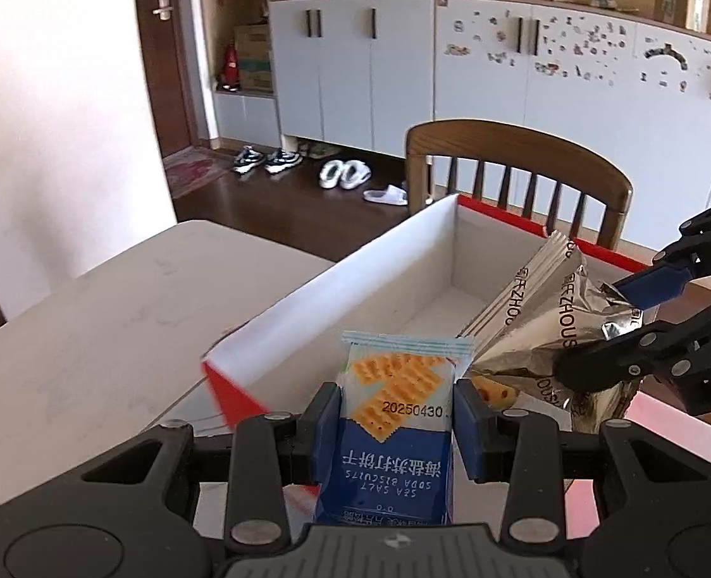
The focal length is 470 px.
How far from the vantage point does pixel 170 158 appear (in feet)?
9.549

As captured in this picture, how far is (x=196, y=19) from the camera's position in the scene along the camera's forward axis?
96.70 inches

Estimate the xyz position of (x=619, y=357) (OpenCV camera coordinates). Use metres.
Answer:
(0.098, 0.026, 0.156)

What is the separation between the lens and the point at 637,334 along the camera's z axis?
0.151 meters

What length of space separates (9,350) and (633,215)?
1.982 metres

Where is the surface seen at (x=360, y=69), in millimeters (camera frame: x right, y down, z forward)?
(8, -1039, 2072)

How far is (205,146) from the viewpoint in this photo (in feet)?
9.925

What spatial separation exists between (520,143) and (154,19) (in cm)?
264.7

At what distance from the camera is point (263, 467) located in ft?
0.262

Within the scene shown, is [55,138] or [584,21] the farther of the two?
[584,21]

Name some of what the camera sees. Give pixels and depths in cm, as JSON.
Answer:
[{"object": "blue soda biscuit packet", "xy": [392, 427], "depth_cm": 13.8}, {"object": "pale table", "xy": [53, 351], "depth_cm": 43.5}, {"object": "red-and-white box", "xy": [337, 300], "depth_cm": 34.4}]

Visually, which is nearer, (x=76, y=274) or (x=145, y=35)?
(x=76, y=274)

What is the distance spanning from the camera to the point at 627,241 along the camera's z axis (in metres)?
1.725

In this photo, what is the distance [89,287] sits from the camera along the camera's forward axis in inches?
20.62

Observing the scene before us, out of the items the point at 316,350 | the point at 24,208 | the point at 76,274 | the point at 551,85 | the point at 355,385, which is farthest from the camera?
the point at 551,85

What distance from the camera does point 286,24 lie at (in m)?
2.166

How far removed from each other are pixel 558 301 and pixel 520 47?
1.765 meters

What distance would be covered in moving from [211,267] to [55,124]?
2.613 feet
